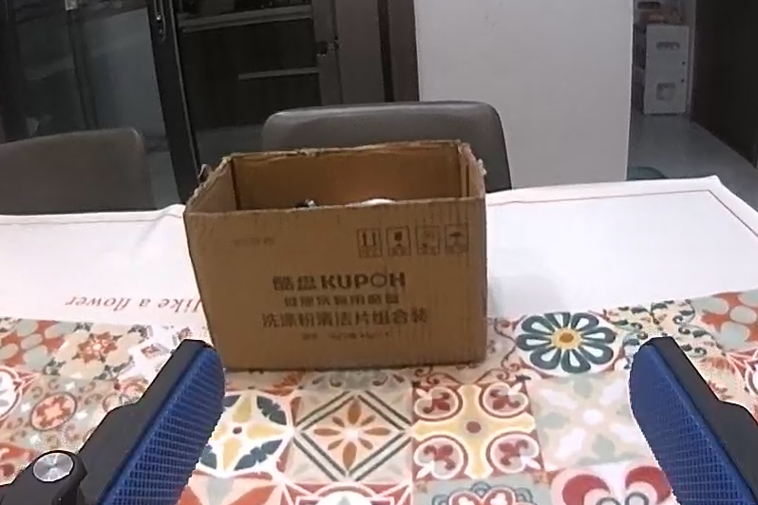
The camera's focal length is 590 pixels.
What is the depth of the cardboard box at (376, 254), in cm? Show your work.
Actual size ≈ 23.1 cm
Edges: (190, 262), (487, 250)
Size in the image = √((487 − 190)² + (262 − 250)²) = 297 px
Distance from the camera = focal length × actual size ÷ size in the image = 590 × 23.1 ÷ 297 = 45.9 cm
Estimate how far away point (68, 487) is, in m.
0.066
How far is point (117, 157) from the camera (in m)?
0.842
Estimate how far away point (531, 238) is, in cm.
68.1
